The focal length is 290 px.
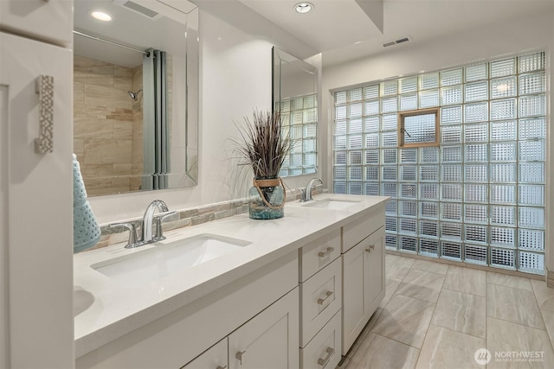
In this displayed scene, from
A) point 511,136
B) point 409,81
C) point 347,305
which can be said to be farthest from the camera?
point 409,81

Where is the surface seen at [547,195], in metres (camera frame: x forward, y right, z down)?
(2.42, 2.27, 0.09)

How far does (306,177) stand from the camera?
2414mm

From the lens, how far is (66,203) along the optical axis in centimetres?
42

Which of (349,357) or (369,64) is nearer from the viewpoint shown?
(349,357)

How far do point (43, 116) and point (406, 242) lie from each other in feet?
11.3

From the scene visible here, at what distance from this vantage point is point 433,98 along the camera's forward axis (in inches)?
117

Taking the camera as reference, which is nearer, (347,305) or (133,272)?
(133,272)

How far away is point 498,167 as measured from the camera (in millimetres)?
2688

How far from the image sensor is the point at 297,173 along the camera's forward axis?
89.6 inches

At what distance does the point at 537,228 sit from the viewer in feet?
8.31

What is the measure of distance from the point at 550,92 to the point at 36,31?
3255 millimetres

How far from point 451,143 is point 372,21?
1.60 m

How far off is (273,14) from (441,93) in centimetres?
201

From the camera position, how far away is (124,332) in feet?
1.73

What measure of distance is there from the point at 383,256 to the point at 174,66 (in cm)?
177

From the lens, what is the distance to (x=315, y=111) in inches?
95.9

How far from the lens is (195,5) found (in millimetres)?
1394

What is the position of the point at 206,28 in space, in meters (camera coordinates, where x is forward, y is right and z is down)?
(1.47, -0.36, -0.79)

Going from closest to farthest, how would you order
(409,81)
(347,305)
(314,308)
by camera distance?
(314,308), (347,305), (409,81)

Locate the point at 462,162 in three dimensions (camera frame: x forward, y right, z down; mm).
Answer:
(2850, 1833, -214)

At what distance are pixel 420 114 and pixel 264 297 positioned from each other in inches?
113

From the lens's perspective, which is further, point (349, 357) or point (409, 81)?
point (409, 81)
